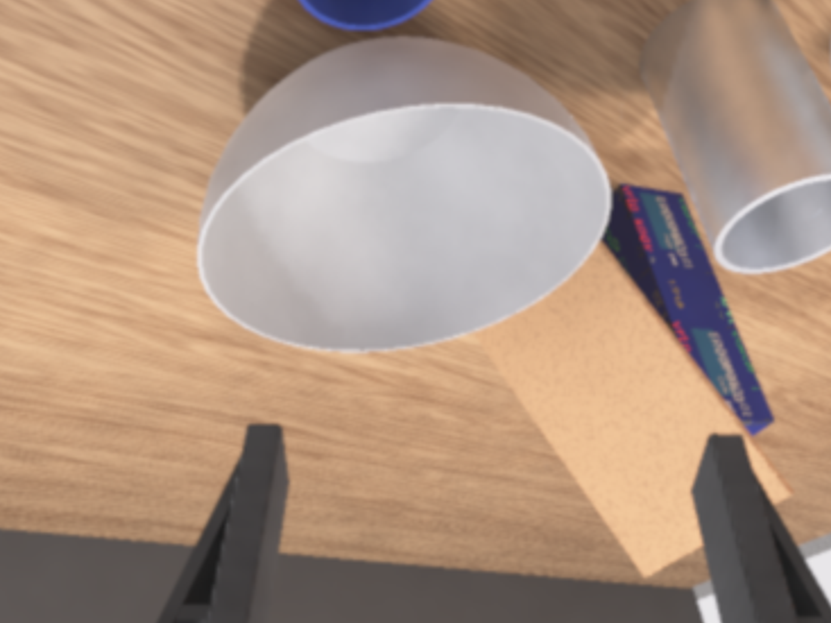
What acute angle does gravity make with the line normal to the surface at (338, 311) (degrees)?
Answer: about 75°
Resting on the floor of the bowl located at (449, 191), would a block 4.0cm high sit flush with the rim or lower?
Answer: yes
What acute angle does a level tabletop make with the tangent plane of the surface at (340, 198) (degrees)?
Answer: about 47°
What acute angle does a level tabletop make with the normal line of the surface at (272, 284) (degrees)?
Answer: about 20°
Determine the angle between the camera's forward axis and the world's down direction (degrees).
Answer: about 60°
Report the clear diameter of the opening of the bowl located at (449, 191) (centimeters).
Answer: about 17.4cm
